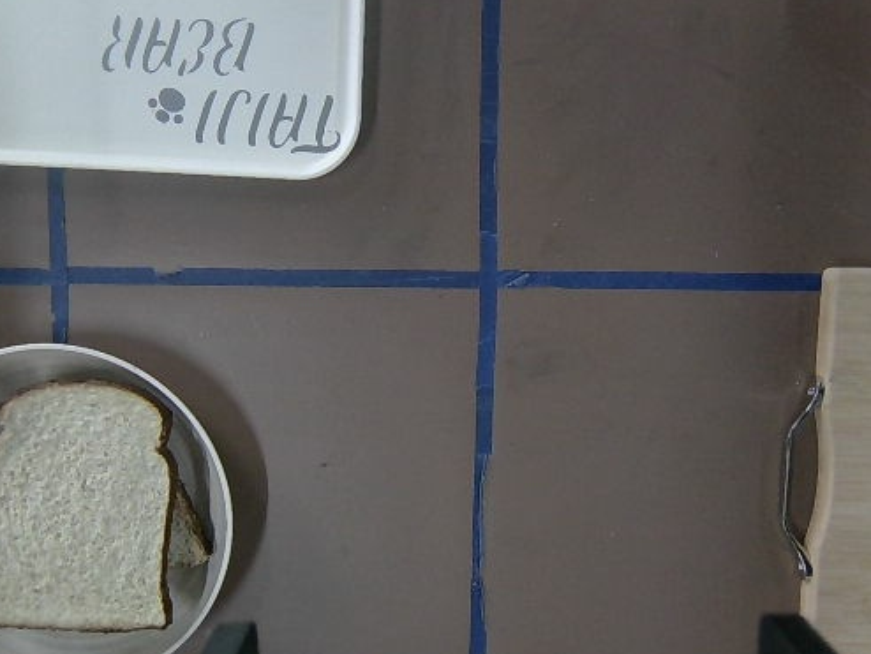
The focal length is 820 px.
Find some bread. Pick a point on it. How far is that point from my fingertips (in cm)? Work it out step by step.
Where the fingertips would meet: at (504, 642), depth ≈ 16.0 cm
Bread: at (73, 499), depth ≈ 44.0 cm
Forward = object depth - fingertip depth = 44.0 - 16.0 = 28.0 cm
Right of the fingertips ≈ -21.4 cm
Down from the fingertips ≈ 2.8 cm
Straight-line distance = √(forward² + right² + down²) = √(28.0² + (-21.4)² + 2.8²) = 35.4 cm
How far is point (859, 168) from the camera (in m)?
0.454
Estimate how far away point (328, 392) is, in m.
0.472
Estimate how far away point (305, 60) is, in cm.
44.9
